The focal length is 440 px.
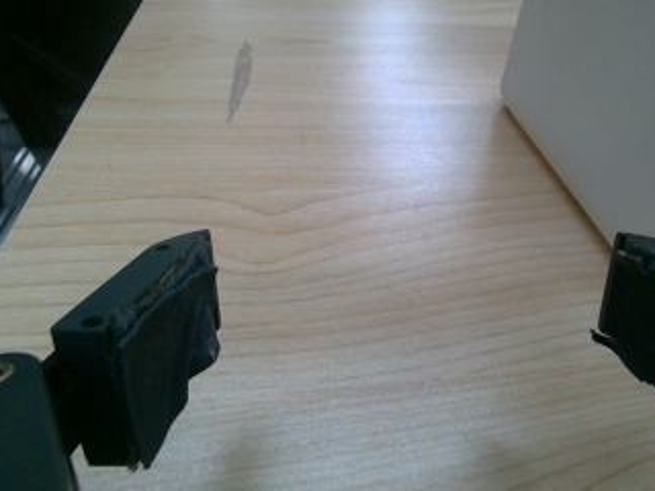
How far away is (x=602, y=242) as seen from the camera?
0.166 m

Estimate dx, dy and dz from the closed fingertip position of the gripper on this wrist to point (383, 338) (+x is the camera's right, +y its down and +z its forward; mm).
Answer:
(-2, 22, 24)

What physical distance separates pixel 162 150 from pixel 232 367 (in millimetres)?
113

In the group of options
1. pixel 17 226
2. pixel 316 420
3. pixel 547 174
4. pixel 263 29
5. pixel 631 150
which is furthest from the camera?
pixel 263 29

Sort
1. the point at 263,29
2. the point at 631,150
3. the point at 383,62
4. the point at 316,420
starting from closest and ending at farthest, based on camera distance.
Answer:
1. the point at 316,420
2. the point at 631,150
3. the point at 383,62
4. the point at 263,29

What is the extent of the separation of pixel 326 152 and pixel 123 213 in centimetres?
8.7

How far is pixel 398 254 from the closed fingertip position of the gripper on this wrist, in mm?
48

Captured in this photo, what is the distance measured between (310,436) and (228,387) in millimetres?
26

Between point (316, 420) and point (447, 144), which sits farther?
point (447, 144)

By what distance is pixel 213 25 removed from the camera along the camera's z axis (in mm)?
297

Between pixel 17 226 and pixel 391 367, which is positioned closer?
pixel 391 367

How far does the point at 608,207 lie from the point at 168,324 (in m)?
0.157

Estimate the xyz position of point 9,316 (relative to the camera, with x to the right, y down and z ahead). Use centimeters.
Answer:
(-9.3, 2.1, 13.8)

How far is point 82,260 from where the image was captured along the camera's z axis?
0.153m

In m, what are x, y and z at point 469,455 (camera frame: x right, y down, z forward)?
(0.037, 0.054, 0.111)

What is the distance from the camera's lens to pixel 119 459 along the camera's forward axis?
68mm

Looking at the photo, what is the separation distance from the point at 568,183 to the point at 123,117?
20.4 cm

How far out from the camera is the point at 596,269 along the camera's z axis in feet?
0.512

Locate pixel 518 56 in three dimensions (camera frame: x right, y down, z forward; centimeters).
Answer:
(9.6, -9.5, 21.3)

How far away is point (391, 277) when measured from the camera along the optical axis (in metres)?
0.152

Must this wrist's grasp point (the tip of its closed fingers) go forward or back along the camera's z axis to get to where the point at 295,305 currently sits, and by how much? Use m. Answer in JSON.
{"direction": "forward", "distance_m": 0.031}

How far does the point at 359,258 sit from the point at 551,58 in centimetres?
12.6

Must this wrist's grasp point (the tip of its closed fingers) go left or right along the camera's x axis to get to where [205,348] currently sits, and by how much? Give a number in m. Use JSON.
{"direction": "left", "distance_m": 0.044}

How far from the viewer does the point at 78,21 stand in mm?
1095

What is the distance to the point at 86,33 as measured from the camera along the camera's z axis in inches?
43.94

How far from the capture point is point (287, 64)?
0.261 metres

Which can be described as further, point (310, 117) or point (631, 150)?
point (310, 117)
